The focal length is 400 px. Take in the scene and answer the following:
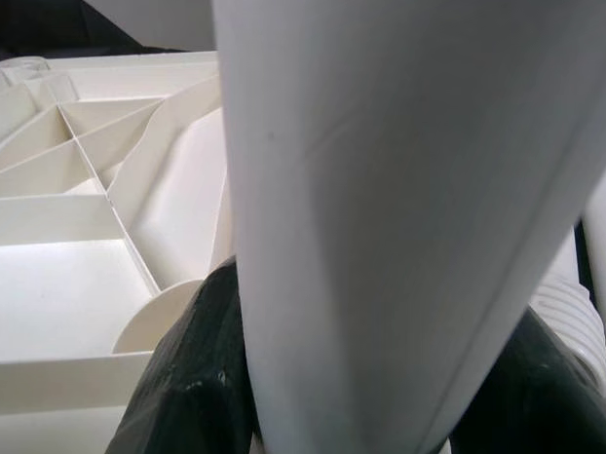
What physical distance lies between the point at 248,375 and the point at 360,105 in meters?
0.043

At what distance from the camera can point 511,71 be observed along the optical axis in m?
0.041

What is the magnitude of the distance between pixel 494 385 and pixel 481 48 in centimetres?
4.7

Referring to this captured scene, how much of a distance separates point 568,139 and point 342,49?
3.0 centimetres

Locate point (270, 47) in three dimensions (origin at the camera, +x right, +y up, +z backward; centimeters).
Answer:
(-0.4, 2.1, -4.6)

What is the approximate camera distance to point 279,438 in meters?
0.064

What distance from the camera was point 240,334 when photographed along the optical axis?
6.1 cm

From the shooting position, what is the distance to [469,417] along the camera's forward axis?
6.2 cm

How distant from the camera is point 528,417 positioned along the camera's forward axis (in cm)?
5.8

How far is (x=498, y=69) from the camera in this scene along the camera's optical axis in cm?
4.1

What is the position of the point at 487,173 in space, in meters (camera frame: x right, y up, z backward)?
(0.022, 0.006, -0.047)

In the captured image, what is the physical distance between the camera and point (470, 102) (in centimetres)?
4.2

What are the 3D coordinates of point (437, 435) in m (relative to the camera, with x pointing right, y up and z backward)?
(0.021, -0.032, -0.060)

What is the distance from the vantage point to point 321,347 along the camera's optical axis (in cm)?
5.3

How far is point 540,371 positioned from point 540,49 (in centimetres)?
4.4

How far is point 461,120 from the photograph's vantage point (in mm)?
43
